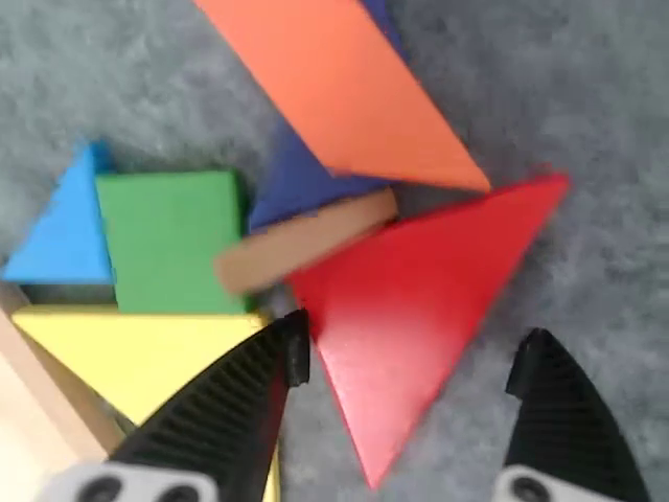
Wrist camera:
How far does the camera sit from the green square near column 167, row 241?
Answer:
The depth is 119 millimetres.
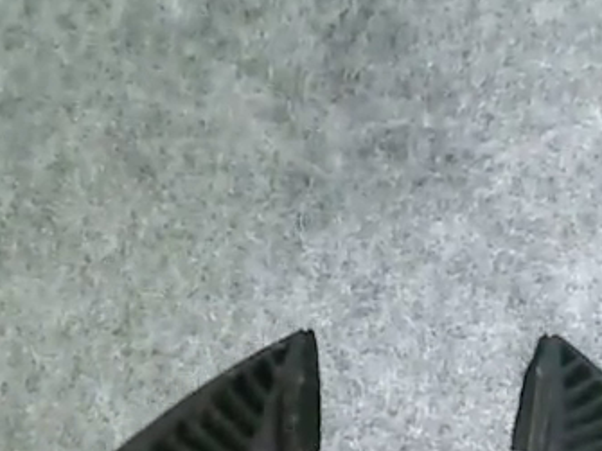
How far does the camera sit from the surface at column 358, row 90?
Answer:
The depth is 165 millimetres.
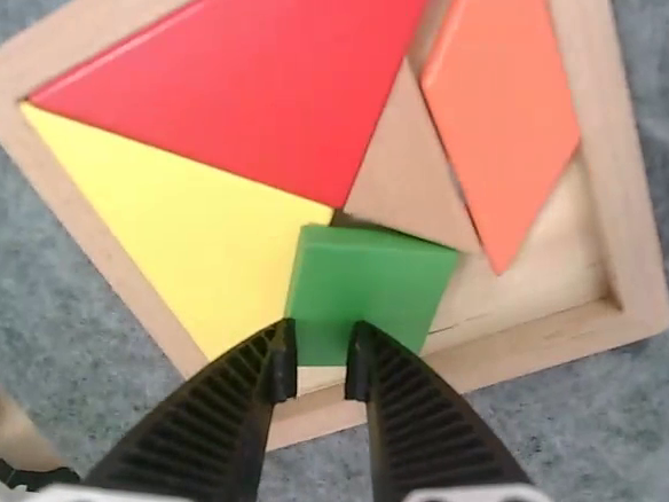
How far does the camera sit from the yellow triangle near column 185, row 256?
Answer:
The depth is 122 millimetres.
